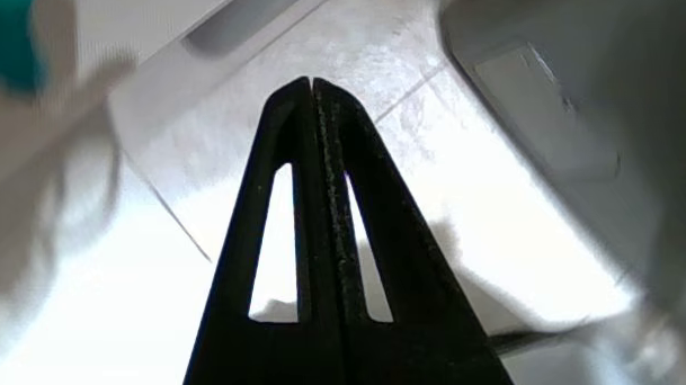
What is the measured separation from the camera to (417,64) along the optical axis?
2.819 ft

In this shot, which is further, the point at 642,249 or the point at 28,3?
the point at 642,249

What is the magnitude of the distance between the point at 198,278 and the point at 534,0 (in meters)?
0.432

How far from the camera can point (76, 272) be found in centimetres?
72.4

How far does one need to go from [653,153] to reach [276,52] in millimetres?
387

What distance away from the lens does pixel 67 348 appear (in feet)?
2.363

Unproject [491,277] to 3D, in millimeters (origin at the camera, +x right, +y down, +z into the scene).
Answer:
(167, 96, 881)

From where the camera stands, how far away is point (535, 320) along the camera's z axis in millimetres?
906

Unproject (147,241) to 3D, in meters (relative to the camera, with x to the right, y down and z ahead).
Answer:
(-0.206, 0.051, 0.749)

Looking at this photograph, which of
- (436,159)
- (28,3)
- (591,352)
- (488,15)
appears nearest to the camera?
(28,3)

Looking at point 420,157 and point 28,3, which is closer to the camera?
point 28,3

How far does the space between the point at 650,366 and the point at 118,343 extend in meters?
0.633

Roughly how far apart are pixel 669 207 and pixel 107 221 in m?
0.551

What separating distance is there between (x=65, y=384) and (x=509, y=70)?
0.559 metres

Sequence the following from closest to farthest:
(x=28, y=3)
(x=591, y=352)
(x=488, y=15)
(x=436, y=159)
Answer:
(x=28, y=3) < (x=591, y=352) < (x=488, y=15) < (x=436, y=159)

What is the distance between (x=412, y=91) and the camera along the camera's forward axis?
85.5cm

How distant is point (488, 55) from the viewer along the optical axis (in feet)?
2.607

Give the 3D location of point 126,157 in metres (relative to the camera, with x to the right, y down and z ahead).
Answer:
(-0.221, -0.036, 0.721)

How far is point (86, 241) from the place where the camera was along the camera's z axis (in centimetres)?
72.8

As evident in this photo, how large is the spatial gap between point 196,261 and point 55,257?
5.70 inches

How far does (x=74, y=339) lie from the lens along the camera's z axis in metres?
0.723

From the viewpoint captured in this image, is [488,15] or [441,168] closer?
[488,15]

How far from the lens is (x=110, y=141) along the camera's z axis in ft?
2.315
